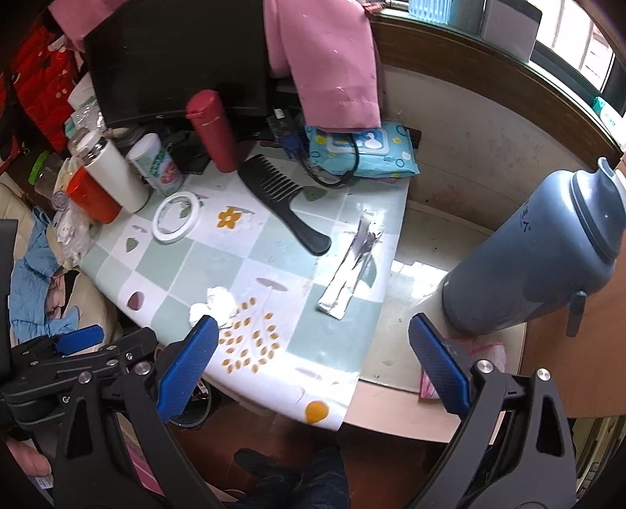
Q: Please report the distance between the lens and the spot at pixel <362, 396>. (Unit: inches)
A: 14.4 inches
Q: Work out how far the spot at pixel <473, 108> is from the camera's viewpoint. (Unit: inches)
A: 11.3 inches
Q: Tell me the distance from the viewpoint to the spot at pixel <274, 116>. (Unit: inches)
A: 13.4 inches
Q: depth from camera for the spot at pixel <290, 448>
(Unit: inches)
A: 30.1 inches
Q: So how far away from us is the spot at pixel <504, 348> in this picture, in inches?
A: 14.0 inches
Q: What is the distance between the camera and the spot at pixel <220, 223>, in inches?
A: 14.5 inches
